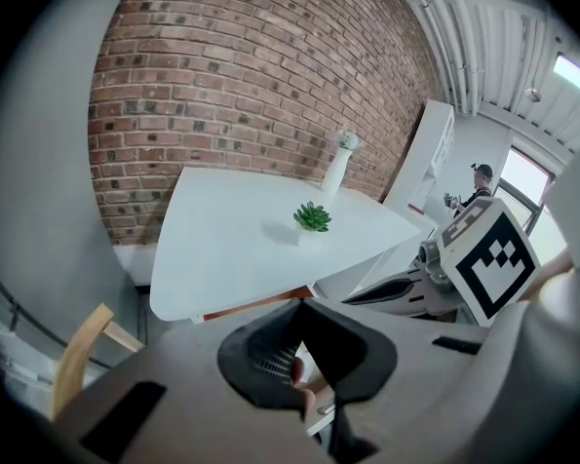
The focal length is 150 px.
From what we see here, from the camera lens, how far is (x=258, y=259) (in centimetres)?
24.2

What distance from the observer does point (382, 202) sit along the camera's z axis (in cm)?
157.3

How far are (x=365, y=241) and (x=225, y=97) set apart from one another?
73.5 cm

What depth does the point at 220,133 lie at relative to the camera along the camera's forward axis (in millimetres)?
511

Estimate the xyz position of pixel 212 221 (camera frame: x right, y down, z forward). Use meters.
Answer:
(-0.159, -0.020, 0.287)

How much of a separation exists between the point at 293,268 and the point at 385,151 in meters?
1.413

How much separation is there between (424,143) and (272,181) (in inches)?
62.26

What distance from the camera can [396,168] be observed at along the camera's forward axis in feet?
4.304

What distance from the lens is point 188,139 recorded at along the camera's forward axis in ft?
1.528

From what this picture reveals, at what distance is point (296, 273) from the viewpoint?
240mm

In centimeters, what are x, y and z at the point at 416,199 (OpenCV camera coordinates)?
(175.8, -44.7, 161.6)

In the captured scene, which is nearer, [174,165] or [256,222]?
[256,222]

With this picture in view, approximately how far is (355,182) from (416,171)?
75.1cm

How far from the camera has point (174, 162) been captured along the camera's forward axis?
1.602 feet

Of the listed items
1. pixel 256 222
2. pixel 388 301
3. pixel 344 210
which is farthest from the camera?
pixel 344 210

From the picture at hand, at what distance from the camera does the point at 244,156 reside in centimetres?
62.0

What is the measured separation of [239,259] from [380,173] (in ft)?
4.920

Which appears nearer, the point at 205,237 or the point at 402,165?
the point at 205,237

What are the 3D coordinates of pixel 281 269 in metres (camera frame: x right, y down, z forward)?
(-0.015, 0.062, 0.238)

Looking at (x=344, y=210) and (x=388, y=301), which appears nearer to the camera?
(x=388, y=301)

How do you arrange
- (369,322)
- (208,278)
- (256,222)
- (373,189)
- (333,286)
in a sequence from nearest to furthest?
(369,322)
(208,278)
(256,222)
(333,286)
(373,189)

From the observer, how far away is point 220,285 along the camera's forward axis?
0.184m

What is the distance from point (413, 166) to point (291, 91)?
138.8cm
